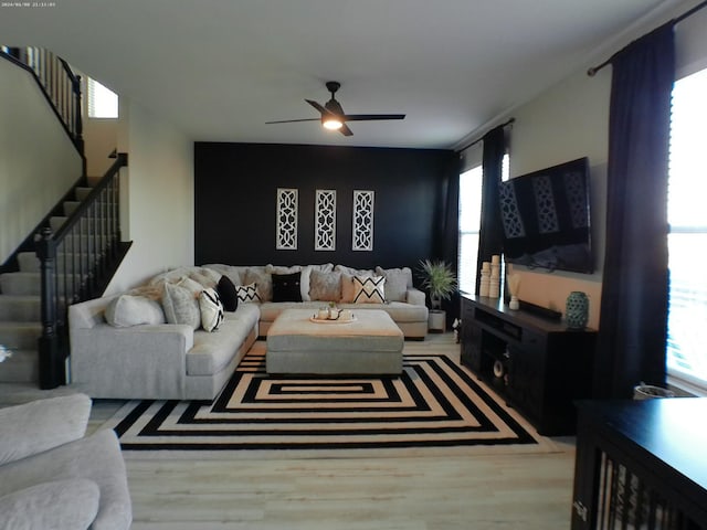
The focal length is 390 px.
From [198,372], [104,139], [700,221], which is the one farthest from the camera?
[104,139]

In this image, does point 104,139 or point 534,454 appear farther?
point 104,139

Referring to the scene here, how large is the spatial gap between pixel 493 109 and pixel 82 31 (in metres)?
3.73

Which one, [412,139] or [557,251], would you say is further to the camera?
[412,139]

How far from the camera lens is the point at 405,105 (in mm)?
4105

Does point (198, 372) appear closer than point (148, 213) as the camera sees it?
Yes

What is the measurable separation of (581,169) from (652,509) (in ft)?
7.97

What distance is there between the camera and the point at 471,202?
5578 millimetres

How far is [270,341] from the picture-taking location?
3.68m

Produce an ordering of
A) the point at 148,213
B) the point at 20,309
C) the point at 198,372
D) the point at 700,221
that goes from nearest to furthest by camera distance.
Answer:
the point at 700,221, the point at 198,372, the point at 20,309, the point at 148,213

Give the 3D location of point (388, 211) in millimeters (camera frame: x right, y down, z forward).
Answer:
(566, -872, 6297)

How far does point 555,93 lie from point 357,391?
3210mm

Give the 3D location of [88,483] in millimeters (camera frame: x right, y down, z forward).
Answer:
(-800, 660, 1171)

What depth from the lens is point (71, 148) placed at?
16.5 ft

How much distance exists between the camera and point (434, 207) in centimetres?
636

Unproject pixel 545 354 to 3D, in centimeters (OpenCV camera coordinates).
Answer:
(135, 64, 273)

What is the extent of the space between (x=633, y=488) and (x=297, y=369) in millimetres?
2828

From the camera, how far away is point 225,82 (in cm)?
357

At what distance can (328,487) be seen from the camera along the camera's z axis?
2.14 m

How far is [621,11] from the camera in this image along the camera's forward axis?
2.37 metres

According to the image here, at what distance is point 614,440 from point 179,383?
2.87 m

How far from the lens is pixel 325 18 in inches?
97.1

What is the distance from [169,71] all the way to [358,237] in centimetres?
359
